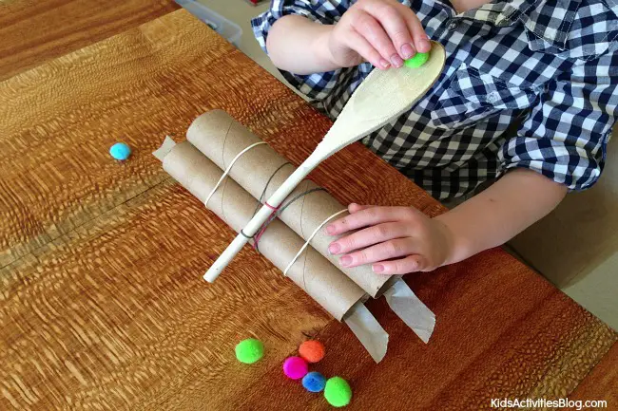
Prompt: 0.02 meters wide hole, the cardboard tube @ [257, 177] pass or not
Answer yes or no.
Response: no

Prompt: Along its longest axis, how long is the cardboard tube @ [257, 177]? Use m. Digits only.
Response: 0.265

